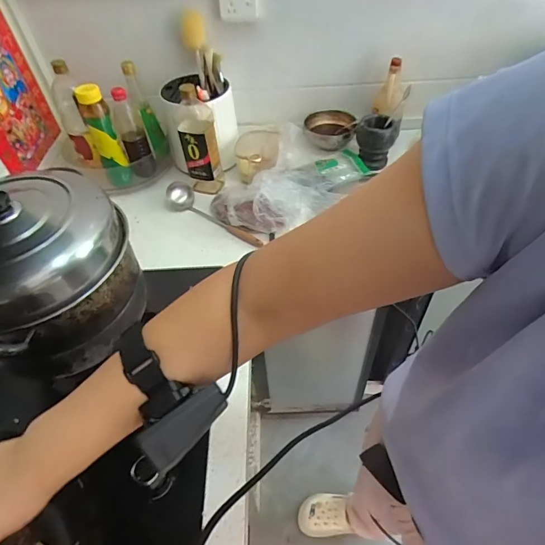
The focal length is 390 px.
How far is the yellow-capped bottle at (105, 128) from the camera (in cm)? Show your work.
Endpoints: (84, 83), (124, 186)
True size ≈ 27.1 cm
Apparent size = √((124 - 84)² + (186 - 83)²) = 110 px
Depth = focal length · true size / apparent size = 390 · 27.1 / 110 = 96.1 cm
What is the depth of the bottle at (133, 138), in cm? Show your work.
Endpoints: (111, 88), (149, 177)
True size ≈ 24.0 cm
Apparent size = √((149 - 111)² + (177 - 88)²) = 97 px
Depth = focal length · true size / apparent size = 390 · 24.0 / 97 = 96.5 cm
